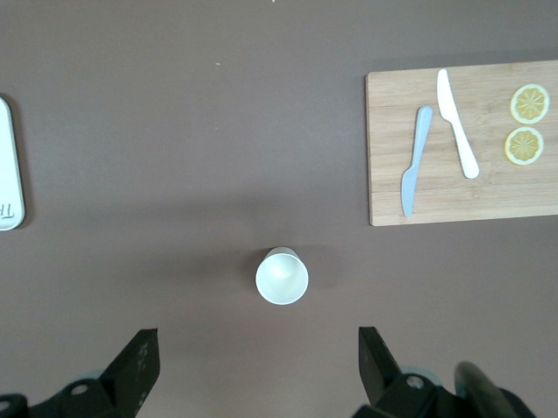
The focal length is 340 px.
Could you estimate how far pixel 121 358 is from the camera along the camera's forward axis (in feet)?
0.402

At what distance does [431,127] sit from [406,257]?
0.215m

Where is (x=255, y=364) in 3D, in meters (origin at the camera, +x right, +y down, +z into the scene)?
(-0.041, 0.275, 0.594)

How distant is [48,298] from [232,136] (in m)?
0.420

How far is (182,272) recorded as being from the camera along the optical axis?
0.573 m

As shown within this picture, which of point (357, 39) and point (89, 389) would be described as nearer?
point (89, 389)

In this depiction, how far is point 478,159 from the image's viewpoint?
0.537 m

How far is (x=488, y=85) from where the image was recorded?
0.524m

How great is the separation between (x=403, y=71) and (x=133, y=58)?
16.51 inches

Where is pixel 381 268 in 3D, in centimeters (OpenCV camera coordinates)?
(17.3, 10.1, 57.1)

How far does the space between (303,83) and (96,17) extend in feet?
1.098

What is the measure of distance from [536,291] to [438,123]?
339mm

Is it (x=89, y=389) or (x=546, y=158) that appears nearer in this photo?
(x=89, y=389)

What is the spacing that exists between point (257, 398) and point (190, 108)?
0.513 meters

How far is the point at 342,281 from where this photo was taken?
57.5 cm

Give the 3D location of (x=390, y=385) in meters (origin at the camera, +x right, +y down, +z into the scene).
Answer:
(0.035, 0.056, 0.106)

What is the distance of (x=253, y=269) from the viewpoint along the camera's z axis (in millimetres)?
572

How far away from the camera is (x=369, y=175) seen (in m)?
0.543

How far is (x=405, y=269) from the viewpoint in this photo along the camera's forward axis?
0.571 metres

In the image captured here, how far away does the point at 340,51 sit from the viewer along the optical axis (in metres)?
0.527
